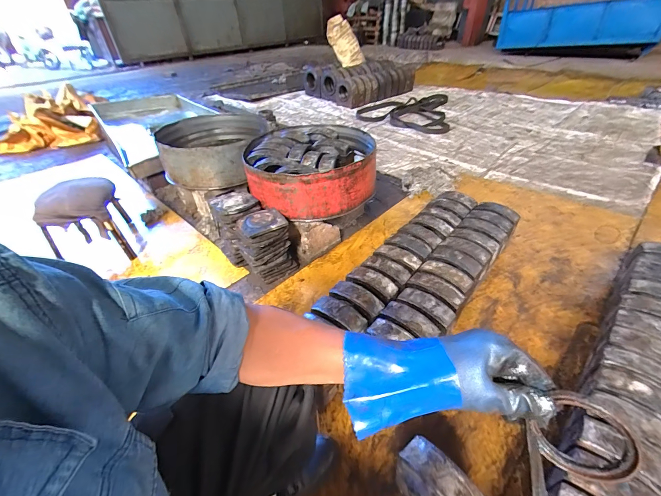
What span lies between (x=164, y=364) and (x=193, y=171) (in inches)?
52.03

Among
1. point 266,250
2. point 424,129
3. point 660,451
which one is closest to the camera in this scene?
point 660,451

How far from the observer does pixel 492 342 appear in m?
0.327

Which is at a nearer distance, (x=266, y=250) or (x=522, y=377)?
(x=522, y=377)

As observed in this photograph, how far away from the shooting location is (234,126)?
5.943ft

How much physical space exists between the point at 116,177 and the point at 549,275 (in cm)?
259.6

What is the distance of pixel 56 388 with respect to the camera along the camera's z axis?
219mm

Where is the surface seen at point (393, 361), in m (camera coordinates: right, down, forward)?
(0.073, 0.130, 0.344)

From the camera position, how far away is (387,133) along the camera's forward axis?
2.645 meters

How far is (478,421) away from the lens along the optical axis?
810mm

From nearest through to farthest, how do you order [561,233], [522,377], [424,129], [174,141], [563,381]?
[522,377] → [563,381] → [561,233] → [174,141] → [424,129]

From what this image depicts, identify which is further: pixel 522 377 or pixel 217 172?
pixel 217 172

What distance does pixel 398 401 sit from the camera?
1.067 ft

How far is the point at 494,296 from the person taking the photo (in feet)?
3.786

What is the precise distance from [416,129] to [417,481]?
265.0 cm

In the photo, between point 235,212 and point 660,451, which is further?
point 235,212

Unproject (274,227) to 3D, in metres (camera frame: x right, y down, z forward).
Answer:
(-0.210, -0.079, 1.132)

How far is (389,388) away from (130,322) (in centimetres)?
26.9

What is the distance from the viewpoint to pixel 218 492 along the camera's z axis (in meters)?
0.414

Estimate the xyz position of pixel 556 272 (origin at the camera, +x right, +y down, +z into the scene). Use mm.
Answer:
(924, 100, 1222)

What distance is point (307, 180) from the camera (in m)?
1.123

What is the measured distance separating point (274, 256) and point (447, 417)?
0.797 metres

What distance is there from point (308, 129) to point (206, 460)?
4.660 ft
